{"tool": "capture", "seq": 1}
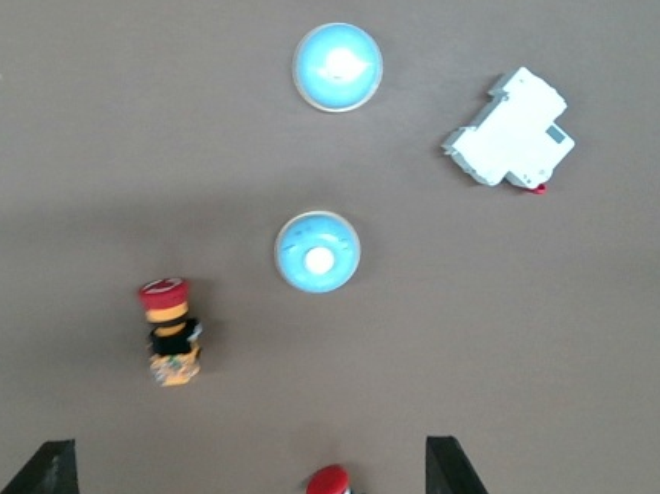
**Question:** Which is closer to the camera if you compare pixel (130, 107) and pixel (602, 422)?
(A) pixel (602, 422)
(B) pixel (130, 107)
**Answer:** (B) pixel (130, 107)

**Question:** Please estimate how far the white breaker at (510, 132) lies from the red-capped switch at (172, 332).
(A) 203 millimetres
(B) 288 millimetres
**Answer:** (B) 288 millimetres

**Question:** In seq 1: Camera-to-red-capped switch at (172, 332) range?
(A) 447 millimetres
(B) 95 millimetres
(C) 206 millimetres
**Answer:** (A) 447 millimetres

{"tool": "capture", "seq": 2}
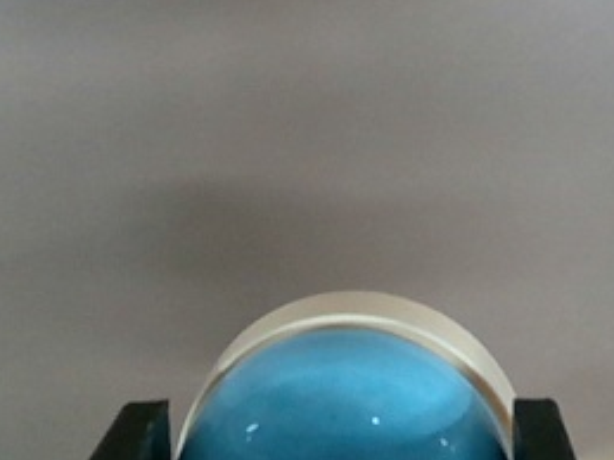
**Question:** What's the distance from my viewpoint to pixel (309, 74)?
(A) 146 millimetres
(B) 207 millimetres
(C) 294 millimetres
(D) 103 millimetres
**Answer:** (C) 294 millimetres

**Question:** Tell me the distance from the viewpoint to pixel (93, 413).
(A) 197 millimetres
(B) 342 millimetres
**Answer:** (B) 342 millimetres

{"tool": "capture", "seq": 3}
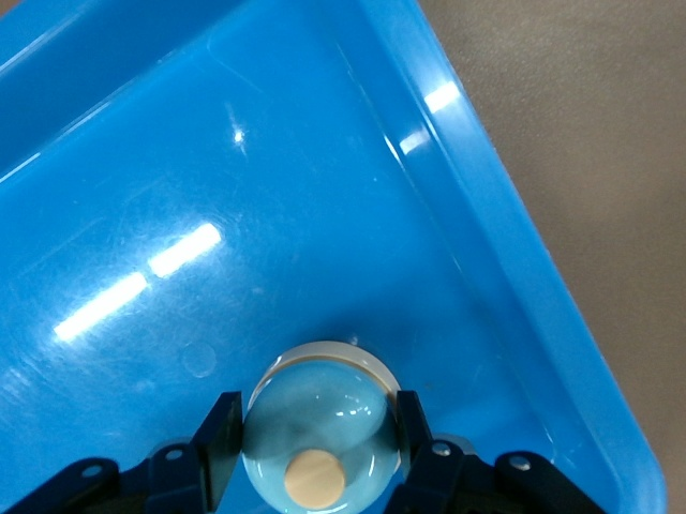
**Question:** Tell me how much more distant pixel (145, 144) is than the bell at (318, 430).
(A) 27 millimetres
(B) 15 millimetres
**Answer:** (A) 27 millimetres

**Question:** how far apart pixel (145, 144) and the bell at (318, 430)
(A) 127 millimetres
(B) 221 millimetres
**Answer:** (A) 127 millimetres

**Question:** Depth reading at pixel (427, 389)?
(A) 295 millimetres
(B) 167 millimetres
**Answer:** (B) 167 millimetres

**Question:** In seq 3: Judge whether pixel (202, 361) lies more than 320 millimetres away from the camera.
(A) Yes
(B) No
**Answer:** (B) No

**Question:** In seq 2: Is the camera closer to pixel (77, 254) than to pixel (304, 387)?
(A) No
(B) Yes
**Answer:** (A) No

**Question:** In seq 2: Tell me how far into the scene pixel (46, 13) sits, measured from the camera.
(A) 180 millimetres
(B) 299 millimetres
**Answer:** (B) 299 millimetres

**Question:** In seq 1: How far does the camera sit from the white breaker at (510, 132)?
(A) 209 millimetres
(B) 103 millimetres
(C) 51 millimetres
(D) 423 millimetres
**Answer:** (D) 423 millimetres

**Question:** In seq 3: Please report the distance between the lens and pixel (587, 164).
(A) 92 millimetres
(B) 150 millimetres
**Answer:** (B) 150 millimetres

